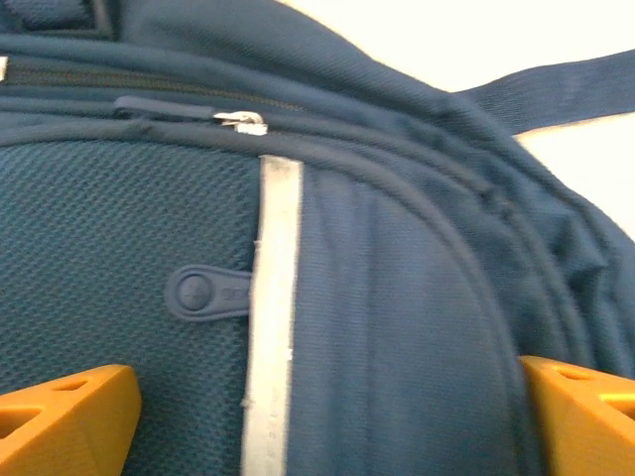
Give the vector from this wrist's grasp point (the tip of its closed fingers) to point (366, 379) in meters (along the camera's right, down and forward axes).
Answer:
(0.011, 0.000, 0.001)

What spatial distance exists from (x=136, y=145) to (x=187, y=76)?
27mm

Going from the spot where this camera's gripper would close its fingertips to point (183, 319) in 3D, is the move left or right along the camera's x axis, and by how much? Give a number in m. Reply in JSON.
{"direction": "left", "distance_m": 0.032}

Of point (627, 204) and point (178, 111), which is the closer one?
point (178, 111)

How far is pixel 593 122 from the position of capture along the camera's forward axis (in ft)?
0.462

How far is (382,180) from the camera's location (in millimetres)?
104

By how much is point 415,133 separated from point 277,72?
46 millimetres

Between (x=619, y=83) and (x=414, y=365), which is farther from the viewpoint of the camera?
(x=619, y=83)

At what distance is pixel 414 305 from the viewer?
0.099m

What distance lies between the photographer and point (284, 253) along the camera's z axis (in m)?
0.095

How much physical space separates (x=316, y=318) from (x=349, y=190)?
3.4 cm

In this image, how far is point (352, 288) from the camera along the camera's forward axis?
98 mm

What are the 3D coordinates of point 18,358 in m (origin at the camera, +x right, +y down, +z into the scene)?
(-0.068, 0.028, 0.089)

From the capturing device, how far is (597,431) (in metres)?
0.064

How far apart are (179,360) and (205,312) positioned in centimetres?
1.3

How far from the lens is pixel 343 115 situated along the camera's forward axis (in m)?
0.116

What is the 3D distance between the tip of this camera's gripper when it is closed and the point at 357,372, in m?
0.009

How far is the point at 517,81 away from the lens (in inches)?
5.34

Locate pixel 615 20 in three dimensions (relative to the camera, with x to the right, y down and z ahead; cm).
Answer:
(11.2, -8.1, 14.4)

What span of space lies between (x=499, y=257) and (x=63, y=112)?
0.418 feet

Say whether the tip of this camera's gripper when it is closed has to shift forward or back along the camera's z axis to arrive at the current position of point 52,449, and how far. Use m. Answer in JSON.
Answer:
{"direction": "back", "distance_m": 0.028}

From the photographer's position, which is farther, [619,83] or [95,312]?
[619,83]

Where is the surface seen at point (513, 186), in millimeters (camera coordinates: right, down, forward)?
(60, -15, 116)

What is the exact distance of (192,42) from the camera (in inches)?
4.55

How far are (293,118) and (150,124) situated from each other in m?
0.038
